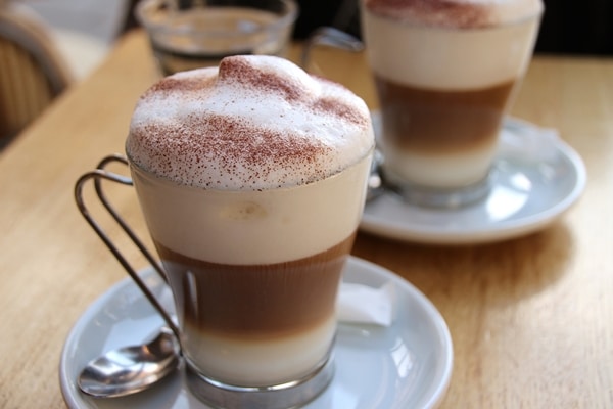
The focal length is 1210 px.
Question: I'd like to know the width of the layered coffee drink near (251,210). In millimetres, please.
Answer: Approximately 71 mm.

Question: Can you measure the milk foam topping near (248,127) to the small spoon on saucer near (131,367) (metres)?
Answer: Just about 0.108 m.

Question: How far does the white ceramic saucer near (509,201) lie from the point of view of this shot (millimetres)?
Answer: It's about 580 mm away.

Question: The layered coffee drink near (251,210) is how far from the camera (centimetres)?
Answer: 38.5 cm.

